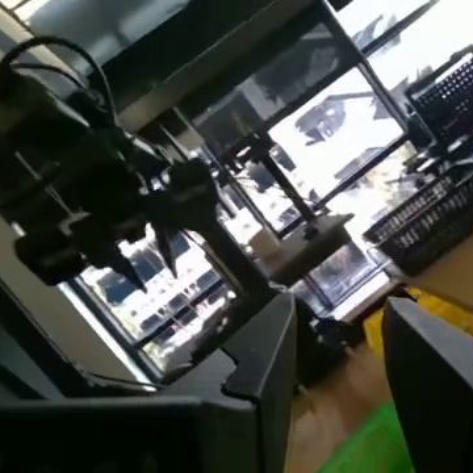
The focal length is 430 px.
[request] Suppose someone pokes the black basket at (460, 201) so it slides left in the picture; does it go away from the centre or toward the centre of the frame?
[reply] Toward the centre
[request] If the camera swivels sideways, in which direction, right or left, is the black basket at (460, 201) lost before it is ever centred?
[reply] Left
